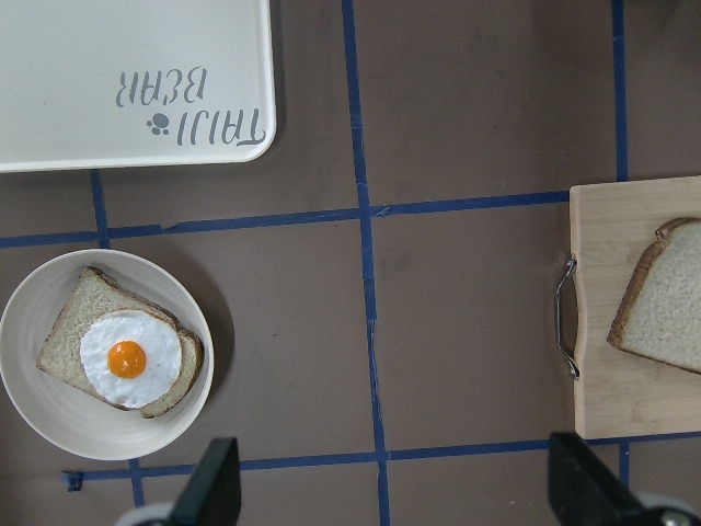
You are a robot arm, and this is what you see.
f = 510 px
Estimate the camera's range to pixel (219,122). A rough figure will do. 46 cm
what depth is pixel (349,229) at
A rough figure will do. 47 cm
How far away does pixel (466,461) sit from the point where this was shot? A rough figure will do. 50 cm
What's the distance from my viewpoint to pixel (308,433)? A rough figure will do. 49 cm
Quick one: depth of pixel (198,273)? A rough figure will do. 48 cm
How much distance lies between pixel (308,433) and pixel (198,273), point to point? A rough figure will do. 19 cm
